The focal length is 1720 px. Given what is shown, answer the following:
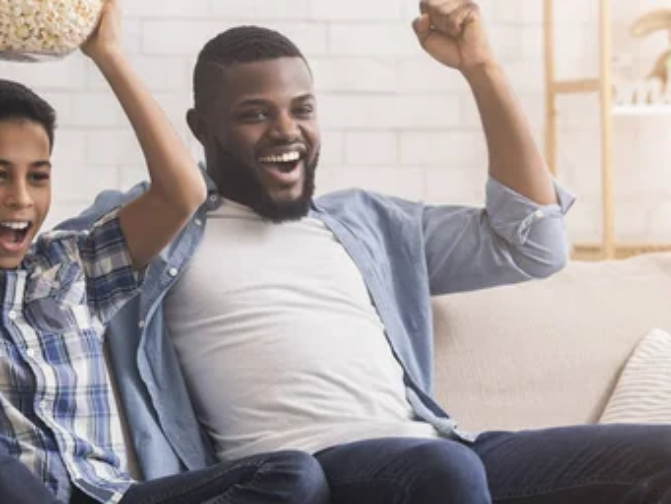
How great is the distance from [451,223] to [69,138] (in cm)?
159

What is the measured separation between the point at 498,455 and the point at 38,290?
0.70 m

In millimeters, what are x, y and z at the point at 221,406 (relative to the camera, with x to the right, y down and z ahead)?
(-171, 232, 2567)

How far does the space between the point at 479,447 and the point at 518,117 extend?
21.0 inches

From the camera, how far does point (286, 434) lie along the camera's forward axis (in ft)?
8.19

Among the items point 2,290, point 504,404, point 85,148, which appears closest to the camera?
point 2,290

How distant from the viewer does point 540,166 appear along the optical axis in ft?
8.96

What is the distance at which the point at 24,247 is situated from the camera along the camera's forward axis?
2.47 m

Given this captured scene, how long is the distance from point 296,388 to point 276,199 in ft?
1.06

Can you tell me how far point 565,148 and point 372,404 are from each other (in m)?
2.18

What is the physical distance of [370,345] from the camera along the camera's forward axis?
2.64m

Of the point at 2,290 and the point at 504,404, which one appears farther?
the point at 504,404

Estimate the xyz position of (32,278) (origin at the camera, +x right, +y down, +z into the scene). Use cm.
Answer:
(-44, 4, 248)

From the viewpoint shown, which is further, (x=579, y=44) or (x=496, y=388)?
(x=579, y=44)

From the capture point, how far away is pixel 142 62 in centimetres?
419

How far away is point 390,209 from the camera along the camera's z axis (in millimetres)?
2841

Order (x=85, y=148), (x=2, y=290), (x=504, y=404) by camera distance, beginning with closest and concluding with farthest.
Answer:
(x=2, y=290) → (x=504, y=404) → (x=85, y=148)

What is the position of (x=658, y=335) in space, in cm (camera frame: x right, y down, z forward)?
(55, 14, 298)

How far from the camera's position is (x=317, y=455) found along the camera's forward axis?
8.00 feet

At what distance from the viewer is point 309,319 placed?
2606mm

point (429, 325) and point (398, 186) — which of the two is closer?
point (429, 325)

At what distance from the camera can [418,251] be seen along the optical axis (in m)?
2.81

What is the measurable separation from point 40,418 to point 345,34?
2.22 meters
